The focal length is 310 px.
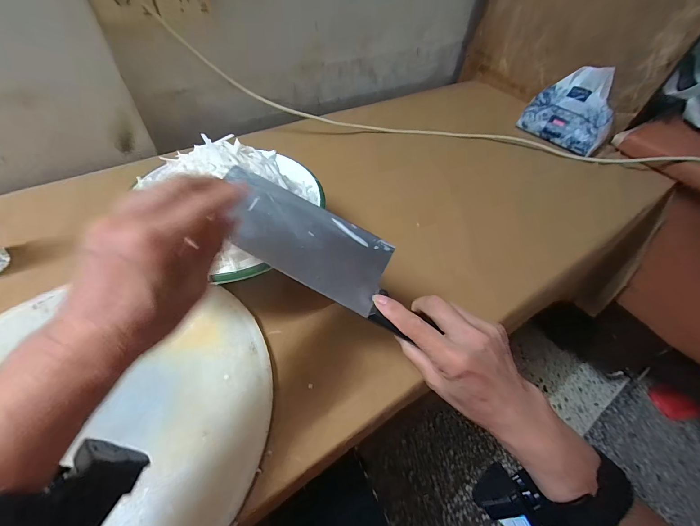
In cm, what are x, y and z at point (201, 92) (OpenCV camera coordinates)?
(-31.8, -36.3, 65.7)

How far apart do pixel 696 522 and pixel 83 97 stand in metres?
1.73

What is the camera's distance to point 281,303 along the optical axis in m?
0.40

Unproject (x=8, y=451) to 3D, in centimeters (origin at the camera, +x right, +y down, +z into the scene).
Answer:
(-14.7, 8.1, 13.2)

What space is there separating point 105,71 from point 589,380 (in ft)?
5.12

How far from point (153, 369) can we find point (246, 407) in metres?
0.11

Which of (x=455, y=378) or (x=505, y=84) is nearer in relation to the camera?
(x=455, y=378)

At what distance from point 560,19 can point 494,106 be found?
0.22m

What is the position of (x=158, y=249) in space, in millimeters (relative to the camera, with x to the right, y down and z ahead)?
(-100, -7, 159)

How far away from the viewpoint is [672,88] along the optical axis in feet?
2.25

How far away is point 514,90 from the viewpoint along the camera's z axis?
89.2 centimetres

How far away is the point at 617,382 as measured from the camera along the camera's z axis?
109.0 cm

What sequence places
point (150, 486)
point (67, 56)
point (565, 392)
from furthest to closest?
point (565, 392), point (67, 56), point (150, 486)

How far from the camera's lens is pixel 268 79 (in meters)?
0.71

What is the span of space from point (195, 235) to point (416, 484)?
1.00 m

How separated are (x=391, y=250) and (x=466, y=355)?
0.12m

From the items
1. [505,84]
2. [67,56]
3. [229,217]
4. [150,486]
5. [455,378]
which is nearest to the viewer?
[229,217]

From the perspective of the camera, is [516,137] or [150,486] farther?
[516,137]

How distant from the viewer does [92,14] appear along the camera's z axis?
449mm

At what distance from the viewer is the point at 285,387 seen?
332mm

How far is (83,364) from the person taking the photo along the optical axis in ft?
0.50

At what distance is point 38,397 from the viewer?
14.3 centimetres
